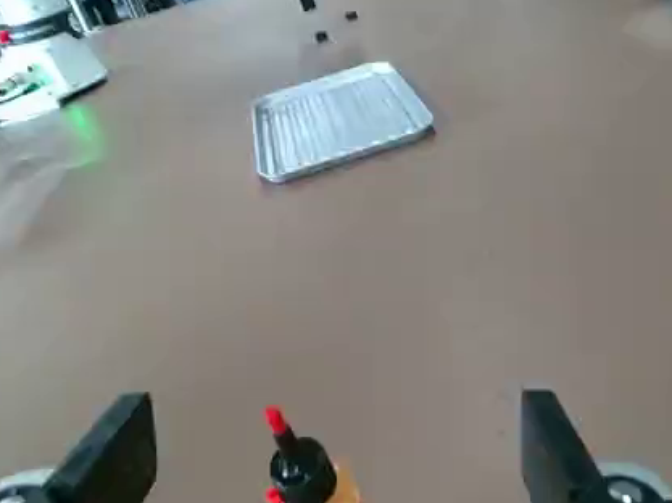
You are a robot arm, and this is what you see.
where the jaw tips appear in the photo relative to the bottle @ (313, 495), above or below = above
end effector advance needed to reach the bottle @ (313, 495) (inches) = 2.6
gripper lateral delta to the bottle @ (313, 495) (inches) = left: 0.6
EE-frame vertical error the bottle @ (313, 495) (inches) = down: 2.8
